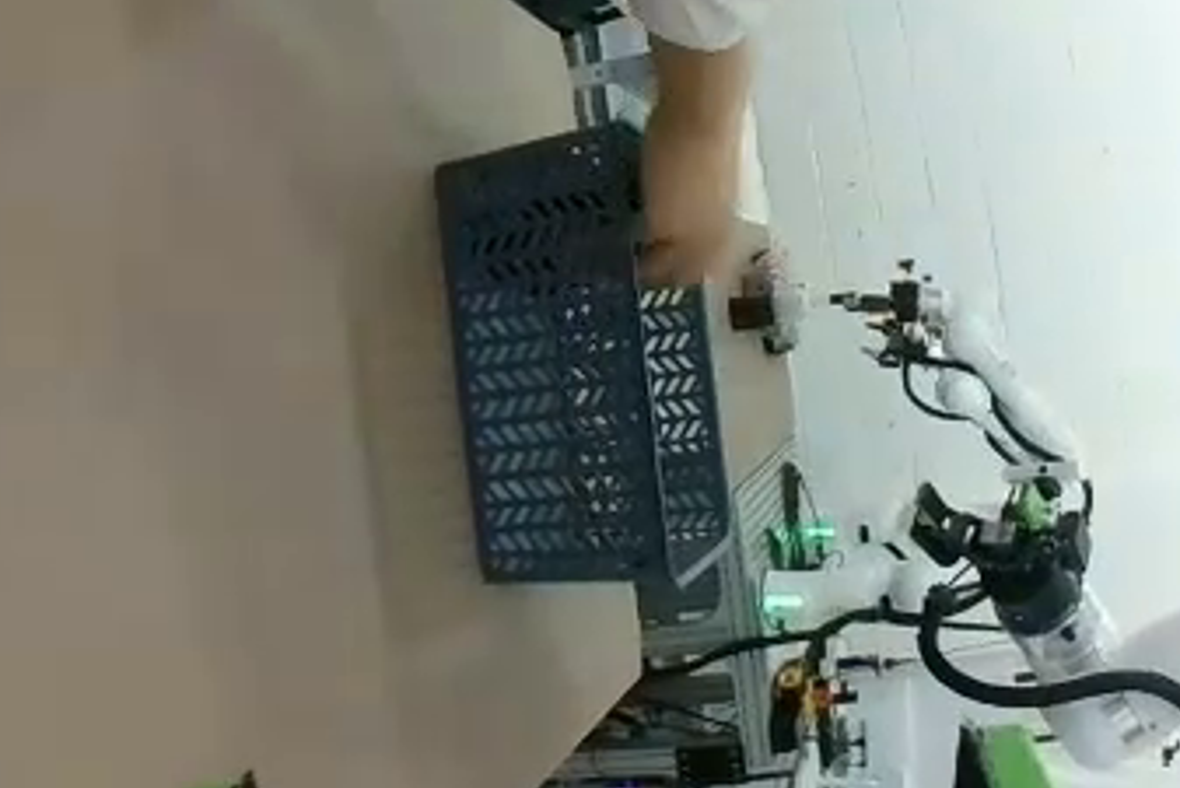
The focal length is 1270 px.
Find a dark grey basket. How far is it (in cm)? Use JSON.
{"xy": [586, 369], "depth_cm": 76.8}
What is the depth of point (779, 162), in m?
4.176
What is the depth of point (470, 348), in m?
0.795
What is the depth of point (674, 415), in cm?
95.0
